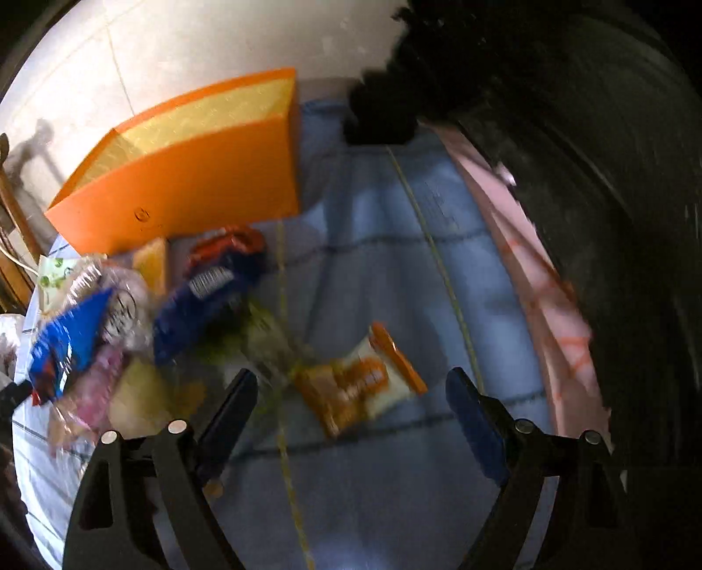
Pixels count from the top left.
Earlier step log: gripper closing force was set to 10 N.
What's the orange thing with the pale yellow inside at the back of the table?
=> It's an open, empty-looking orange box.
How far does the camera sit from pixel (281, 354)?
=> 0.196 m.
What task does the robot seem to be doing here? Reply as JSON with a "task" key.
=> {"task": "picking up packaged snacks from the table, likely to put them in the box"}
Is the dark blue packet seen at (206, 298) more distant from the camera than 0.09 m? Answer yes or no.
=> Yes.
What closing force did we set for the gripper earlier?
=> The gripper closing force was set to 10 N.
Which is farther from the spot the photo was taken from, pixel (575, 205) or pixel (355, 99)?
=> Pixel (355, 99).
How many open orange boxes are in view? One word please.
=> One
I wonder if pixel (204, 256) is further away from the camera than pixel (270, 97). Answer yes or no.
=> No.
